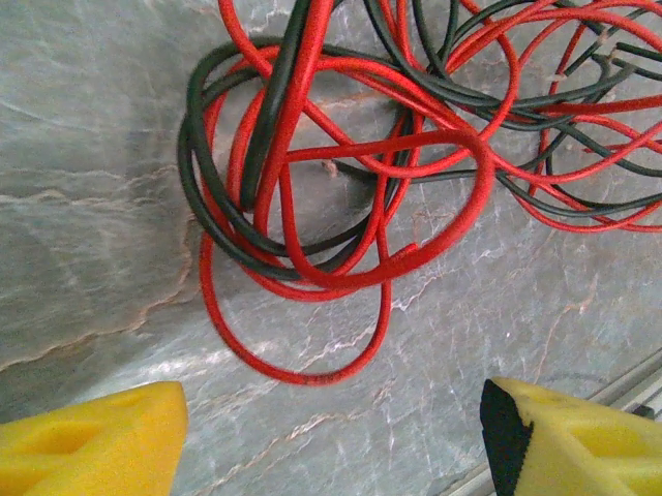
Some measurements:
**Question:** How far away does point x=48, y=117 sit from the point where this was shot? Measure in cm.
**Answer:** Roughly 9.2 cm.

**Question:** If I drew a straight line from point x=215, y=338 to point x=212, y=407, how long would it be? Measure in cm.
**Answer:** Roughly 2.2 cm.

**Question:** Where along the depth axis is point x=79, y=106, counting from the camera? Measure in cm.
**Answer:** Roughly 9.5 cm.

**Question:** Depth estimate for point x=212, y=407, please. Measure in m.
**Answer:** Roughly 0.126 m.

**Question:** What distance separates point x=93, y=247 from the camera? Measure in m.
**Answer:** Roughly 0.101 m.

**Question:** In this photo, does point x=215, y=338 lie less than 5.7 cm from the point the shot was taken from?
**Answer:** No.

